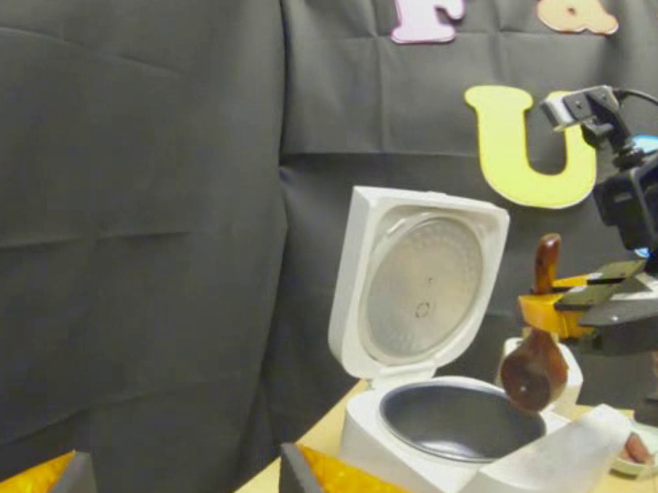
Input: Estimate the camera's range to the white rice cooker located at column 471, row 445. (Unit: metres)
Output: Estimated at 0.557 m.
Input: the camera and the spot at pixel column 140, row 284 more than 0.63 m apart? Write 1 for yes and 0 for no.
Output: 1
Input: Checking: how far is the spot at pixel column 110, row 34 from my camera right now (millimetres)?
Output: I'd say 667 mm.
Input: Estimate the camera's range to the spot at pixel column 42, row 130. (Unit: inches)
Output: I'd say 22.1 in.
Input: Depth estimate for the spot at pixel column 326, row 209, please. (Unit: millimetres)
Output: Somewhere near 1169 mm.
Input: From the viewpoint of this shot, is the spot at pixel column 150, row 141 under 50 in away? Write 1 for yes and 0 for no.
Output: 1
